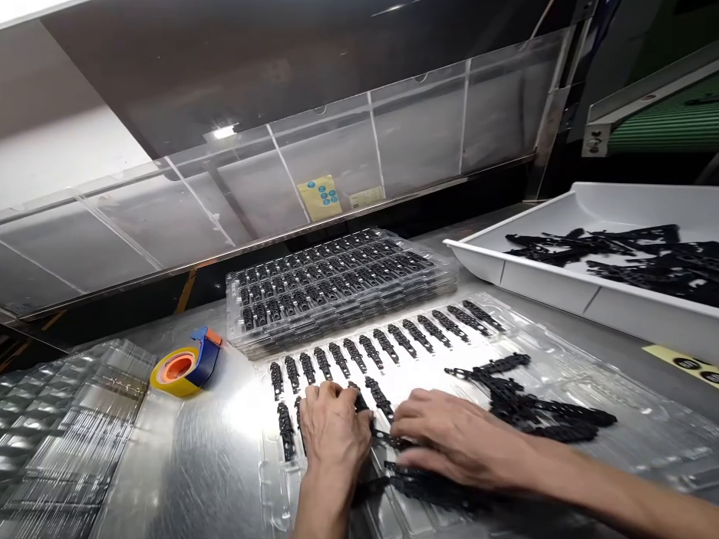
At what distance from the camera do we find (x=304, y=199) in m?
0.583

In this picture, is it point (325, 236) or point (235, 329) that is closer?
point (235, 329)

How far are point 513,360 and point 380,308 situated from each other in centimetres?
22.0

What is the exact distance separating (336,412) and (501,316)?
1.169ft

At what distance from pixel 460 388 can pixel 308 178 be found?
0.588 m

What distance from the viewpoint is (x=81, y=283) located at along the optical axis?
0.476 metres

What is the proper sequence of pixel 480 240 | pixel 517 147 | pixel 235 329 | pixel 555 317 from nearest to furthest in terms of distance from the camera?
pixel 235 329, pixel 555 317, pixel 480 240, pixel 517 147

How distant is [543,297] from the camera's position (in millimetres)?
508

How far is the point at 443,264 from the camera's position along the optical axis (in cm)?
54.4

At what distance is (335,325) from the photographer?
0.515 metres

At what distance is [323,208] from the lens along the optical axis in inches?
24.38

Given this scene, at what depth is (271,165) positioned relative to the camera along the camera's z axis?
501 mm

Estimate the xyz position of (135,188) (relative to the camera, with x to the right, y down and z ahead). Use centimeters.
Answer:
(-48.3, -23.8, 42.3)

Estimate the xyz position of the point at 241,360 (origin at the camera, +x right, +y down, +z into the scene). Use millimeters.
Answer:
(-243, 253, 460)

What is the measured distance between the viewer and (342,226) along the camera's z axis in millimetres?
1043

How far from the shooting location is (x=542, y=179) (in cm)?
81.9

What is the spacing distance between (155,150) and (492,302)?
0.773 m

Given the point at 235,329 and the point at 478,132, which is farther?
the point at 478,132

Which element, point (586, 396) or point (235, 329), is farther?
point (235, 329)

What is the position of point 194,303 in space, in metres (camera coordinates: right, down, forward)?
(-1.409, 0.384, 1.798)

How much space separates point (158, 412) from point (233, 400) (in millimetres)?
223

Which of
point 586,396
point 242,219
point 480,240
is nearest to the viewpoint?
point 586,396

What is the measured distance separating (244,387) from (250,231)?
0.466 metres
